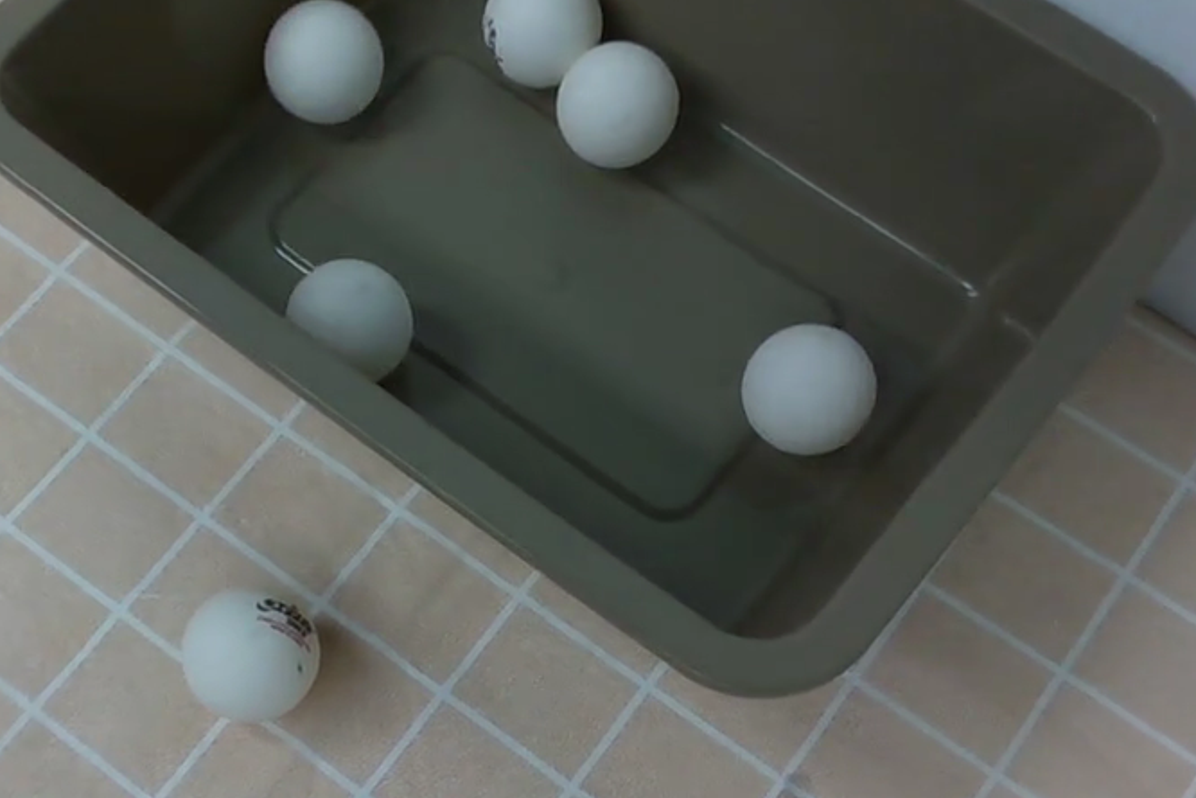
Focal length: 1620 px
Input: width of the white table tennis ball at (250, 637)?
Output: around 1.5 inches
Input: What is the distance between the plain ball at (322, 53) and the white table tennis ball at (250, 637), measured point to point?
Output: around 8.3 inches
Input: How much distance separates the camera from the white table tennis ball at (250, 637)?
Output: around 18.1 inches
